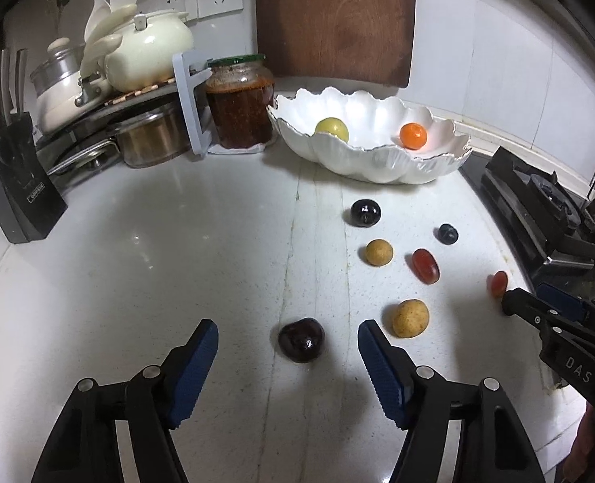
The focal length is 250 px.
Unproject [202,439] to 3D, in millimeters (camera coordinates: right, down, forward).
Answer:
(-56, 118, 105)

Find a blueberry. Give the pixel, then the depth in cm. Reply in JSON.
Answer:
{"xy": [447, 234], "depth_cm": 21.0}

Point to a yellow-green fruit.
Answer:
(331,130)

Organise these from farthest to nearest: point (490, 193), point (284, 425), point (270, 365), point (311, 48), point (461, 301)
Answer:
point (311, 48) → point (490, 193) → point (461, 301) → point (270, 365) → point (284, 425)

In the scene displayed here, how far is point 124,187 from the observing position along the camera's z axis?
306 mm

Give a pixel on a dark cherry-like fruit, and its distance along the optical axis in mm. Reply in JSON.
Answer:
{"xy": [302, 340], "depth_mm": 135}

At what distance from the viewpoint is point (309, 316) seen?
16.7cm

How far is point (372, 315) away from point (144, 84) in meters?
0.422

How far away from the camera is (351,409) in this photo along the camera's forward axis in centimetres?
12.1

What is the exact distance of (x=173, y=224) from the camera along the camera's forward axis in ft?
0.784

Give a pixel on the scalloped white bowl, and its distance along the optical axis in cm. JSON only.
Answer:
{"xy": [371, 162], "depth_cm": 22.4}

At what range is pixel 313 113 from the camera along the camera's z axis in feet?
1.222

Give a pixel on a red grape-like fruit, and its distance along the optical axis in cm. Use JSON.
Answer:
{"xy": [425, 265], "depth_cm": 18.1}

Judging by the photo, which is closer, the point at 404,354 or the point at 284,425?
the point at 404,354

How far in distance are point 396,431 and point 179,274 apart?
202 millimetres

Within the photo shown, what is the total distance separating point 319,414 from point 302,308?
0.248 ft

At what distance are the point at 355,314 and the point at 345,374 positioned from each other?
4.5 cm

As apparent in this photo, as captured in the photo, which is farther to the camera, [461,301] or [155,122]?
[155,122]

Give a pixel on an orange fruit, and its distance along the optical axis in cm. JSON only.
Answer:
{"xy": [413, 135], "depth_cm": 32.5}

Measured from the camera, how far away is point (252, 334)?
158mm

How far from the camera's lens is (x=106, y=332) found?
151 mm

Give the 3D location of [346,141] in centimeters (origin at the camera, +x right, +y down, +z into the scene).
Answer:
(6.7, -13.7, 31.4)

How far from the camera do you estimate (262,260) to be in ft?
0.668
